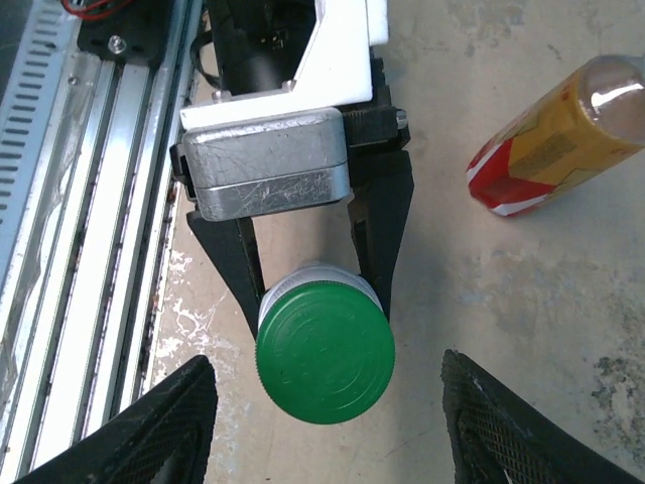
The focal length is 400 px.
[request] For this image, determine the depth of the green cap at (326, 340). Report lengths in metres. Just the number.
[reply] 0.108
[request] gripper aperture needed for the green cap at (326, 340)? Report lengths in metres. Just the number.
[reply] 0.039
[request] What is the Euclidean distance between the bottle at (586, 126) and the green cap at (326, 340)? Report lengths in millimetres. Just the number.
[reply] 234
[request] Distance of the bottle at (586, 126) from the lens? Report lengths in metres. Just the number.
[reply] 0.244
